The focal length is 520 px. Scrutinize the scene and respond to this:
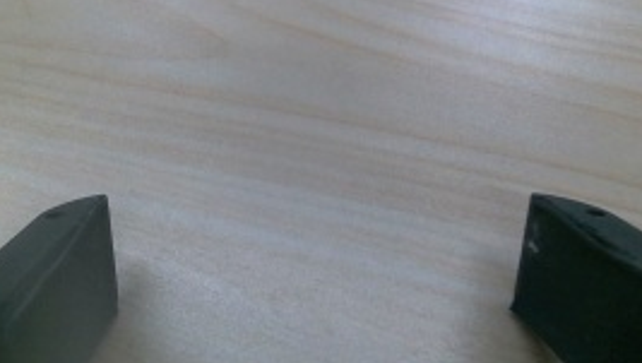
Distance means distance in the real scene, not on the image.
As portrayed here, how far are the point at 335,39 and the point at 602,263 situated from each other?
0.294ft

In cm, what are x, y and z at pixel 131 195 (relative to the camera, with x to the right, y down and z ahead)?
(-4.3, 0.3, 11.4)

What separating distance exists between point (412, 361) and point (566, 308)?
0.103ft

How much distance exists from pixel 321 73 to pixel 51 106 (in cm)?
6.8

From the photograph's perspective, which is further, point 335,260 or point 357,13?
point 357,13

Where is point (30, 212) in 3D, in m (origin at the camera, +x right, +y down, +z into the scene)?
(-0.065, 0.007, 0.110)

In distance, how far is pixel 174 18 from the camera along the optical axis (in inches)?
5.60

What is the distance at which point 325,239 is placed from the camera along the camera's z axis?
0.373 feet

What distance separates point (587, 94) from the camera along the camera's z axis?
14.0cm

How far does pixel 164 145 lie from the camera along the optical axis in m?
0.122

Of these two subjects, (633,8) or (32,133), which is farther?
(633,8)

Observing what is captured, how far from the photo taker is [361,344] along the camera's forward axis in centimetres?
10.3

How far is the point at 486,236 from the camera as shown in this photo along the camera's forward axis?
0.118 m

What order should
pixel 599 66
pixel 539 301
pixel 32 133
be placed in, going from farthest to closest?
pixel 599 66, pixel 32 133, pixel 539 301

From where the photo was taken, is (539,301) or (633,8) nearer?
(539,301)

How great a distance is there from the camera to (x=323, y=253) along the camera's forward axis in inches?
4.41

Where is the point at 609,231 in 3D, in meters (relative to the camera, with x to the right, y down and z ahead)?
(0.042, 0.007, 0.081)

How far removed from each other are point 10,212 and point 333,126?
7.7 cm

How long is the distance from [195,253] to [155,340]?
1.9 cm

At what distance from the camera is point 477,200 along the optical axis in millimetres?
122

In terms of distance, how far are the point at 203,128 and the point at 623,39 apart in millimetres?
117

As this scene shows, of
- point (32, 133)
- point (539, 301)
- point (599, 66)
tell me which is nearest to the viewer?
point (539, 301)

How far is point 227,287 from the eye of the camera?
0.348ft
